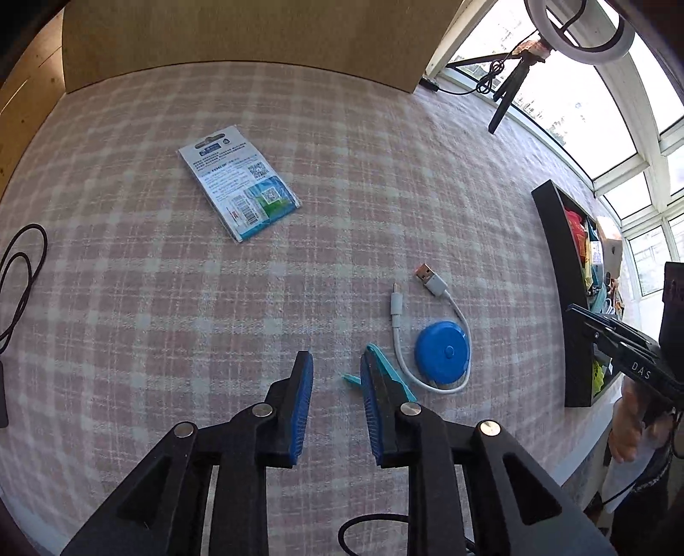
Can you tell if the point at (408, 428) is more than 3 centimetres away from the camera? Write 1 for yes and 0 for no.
1
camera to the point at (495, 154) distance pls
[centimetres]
Approximately 31.6 centimetres.
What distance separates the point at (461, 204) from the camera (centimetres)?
Approximately 24.7 centimetres.
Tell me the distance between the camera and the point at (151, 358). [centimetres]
Approximately 13.1 centimetres.
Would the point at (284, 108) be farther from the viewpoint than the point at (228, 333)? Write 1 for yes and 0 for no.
1
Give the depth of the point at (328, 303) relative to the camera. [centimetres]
Approximately 17.6 centimetres.
